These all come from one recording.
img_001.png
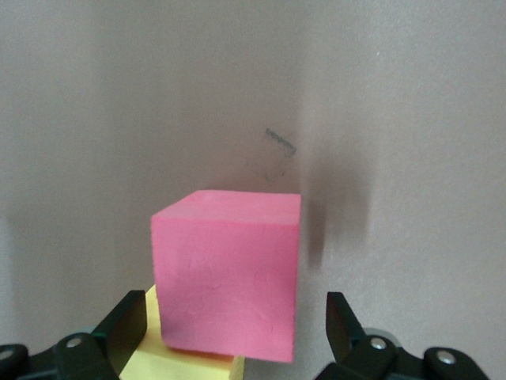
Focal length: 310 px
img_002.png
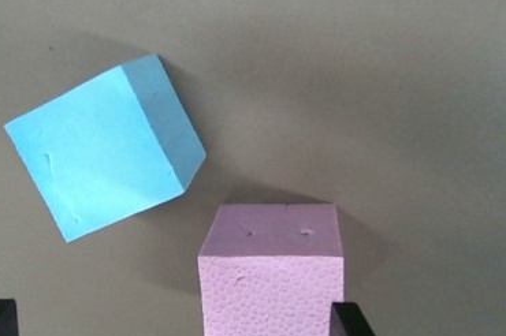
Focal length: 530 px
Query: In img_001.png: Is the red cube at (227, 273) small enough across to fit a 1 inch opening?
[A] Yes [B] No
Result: B
